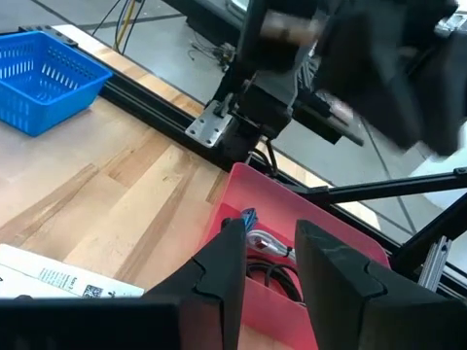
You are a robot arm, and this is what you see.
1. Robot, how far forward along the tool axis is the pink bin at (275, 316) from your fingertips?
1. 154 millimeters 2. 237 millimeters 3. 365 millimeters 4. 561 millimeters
1. 154 millimeters
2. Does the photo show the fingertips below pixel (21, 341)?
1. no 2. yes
1. no
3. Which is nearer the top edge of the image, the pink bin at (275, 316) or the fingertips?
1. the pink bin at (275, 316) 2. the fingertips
2. the fingertips
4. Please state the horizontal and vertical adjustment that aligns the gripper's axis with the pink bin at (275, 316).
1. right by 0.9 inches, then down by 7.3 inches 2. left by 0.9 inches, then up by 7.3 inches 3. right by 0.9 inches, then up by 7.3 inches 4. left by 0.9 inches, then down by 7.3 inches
1. right by 0.9 inches, then down by 7.3 inches
